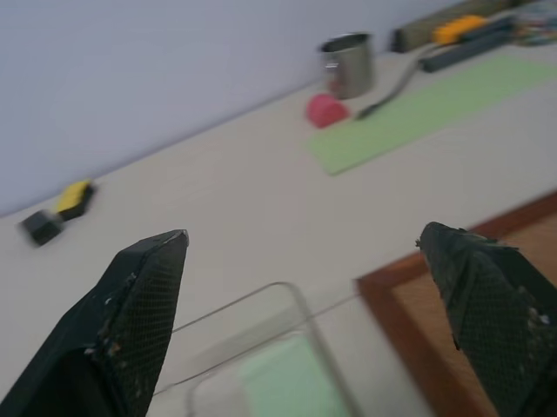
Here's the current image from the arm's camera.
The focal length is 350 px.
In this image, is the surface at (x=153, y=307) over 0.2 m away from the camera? No
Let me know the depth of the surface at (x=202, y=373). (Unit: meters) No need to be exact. 0.24 m
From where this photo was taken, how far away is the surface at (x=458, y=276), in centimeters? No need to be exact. 8 cm
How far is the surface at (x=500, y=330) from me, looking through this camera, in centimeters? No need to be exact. 7 cm
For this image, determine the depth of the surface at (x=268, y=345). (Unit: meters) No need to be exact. 0.24 m
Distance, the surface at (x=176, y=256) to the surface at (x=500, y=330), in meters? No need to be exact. 0.08 m
